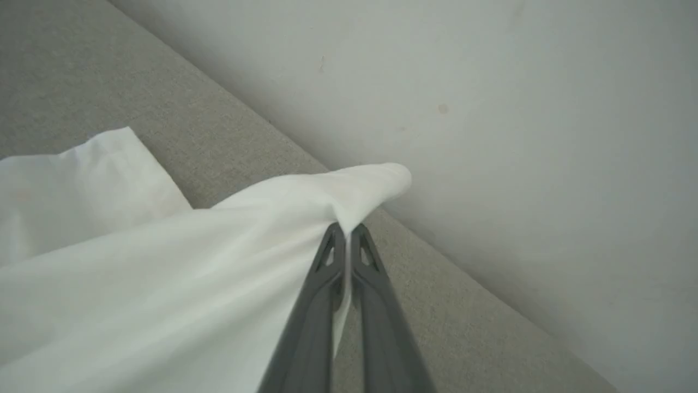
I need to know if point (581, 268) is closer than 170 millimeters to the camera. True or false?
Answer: False
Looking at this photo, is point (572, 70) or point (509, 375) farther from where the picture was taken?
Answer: Point (509, 375)
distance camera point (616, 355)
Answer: About 378 millimeters
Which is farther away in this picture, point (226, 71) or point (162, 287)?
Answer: Point (226, 71)
